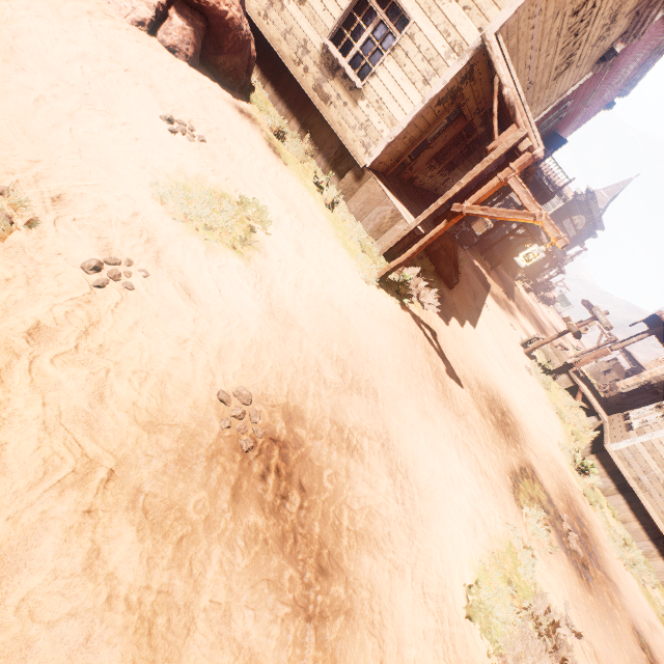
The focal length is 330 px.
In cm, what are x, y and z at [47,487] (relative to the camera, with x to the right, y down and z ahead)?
(-168, 91, 195)

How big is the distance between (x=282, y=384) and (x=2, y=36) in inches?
186

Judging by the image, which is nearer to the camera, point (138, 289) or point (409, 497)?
point (138, 289)

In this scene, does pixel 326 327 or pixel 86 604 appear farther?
pixel 326 327

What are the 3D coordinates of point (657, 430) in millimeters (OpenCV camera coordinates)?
(10394, 3133, 10609)

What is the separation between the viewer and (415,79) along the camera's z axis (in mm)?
6852

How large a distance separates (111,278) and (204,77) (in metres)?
5.93

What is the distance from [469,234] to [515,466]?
1435cm

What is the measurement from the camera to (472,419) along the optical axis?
272 inches

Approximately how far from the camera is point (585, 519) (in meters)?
8.66

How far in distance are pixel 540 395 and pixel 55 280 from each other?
47.0ft

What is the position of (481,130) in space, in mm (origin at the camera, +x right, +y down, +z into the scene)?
(4875, -6562, 10797)

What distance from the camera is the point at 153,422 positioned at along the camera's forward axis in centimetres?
255

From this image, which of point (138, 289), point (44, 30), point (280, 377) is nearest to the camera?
point (138, 289)

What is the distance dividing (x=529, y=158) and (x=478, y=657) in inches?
265

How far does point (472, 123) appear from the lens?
384 inches

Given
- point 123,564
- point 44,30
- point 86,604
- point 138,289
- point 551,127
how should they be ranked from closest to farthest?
point 86,604 → point 123,564 → point 138,289 → point 44,30 → point 551,127

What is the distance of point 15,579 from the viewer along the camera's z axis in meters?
1.70

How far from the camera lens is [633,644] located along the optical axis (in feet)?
21.7

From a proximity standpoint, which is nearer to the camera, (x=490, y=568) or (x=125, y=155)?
(x=125, y=155)

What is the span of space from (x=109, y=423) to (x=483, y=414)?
24.0 ft

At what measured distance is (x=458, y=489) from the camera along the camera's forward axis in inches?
201

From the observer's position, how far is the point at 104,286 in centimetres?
284
